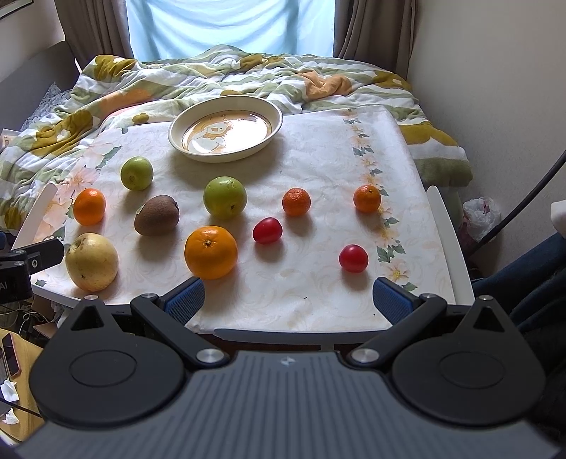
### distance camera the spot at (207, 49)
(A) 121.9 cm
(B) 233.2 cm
(A)

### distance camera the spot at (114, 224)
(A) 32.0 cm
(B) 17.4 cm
(A)

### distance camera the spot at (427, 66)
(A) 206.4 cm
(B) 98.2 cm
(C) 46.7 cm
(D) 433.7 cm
(B)

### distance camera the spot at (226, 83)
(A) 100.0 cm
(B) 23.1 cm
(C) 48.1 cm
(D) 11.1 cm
(A)

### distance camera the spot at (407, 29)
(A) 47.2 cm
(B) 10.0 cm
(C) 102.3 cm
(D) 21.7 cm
(C)

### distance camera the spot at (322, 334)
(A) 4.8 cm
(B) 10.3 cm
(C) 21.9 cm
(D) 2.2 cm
(C)

